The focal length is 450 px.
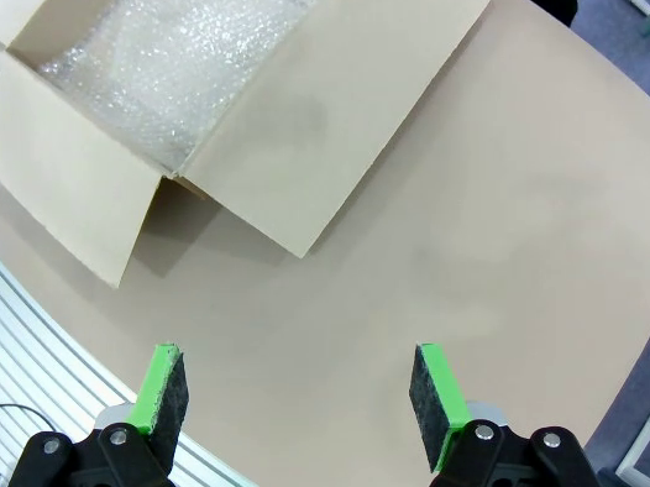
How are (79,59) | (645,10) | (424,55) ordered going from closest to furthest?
1. (424,55)
2. (79,59)
3. (645,10)

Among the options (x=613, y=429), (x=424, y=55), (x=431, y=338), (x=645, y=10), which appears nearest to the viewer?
(x=424, y=55)

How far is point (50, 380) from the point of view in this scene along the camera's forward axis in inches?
21.93

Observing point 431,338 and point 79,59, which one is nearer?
point 431,338

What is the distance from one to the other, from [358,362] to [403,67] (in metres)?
0.268

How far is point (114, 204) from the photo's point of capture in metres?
0.326

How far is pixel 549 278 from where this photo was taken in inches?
15.72

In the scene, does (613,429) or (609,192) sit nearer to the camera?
(609,192)

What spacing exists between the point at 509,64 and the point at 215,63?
307 millimetres

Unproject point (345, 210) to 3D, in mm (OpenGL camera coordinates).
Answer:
(19, 30, -410)

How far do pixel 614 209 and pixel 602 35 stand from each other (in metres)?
1.380

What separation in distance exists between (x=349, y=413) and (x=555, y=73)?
16.28 inches

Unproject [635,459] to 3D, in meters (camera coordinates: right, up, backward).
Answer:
(1.060, -0.734, -1.133)

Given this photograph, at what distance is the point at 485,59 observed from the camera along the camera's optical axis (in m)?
0.421

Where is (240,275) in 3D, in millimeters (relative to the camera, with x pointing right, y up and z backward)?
(-79, -29, -410)

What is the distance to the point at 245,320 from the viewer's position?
0.407m

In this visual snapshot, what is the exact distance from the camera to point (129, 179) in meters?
0.312

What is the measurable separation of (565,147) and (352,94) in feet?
0.767

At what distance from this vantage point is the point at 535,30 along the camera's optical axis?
42.3cm

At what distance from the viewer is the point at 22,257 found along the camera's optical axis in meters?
0.423

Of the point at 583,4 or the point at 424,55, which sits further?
the point at 583,4

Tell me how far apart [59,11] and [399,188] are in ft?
1.309

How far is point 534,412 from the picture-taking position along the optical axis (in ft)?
1.277
